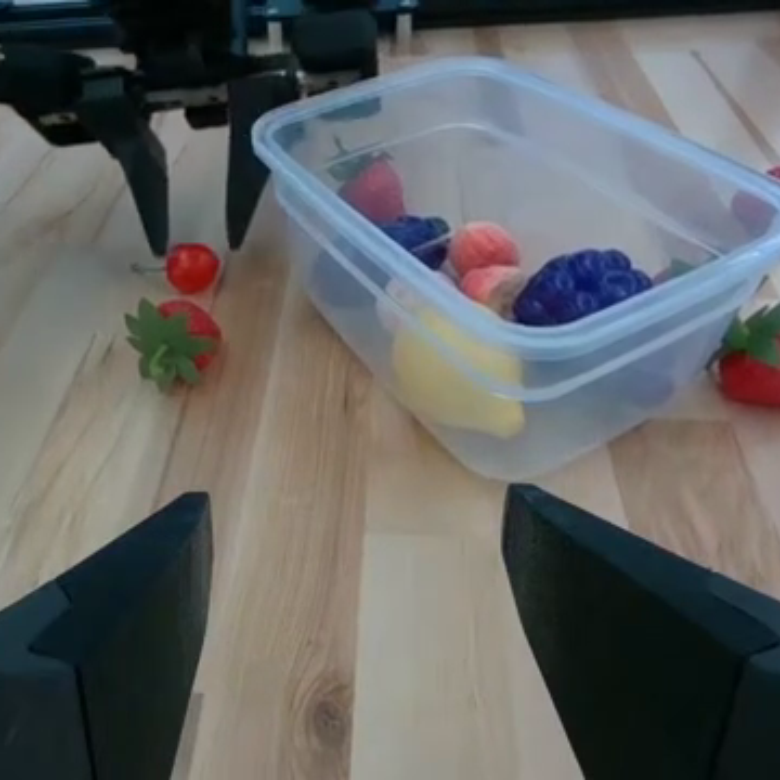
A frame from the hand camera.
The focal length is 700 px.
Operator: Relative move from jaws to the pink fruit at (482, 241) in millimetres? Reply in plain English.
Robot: Approximately 74 mm right, 15 mm up and 216 mm forward.
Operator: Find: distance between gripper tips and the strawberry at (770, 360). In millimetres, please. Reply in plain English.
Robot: Around 216 mm, I'd say.
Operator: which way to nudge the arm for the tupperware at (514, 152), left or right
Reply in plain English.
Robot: I'm going with right.
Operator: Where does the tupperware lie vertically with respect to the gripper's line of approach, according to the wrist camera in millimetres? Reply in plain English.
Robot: Approximately 52 mm up.
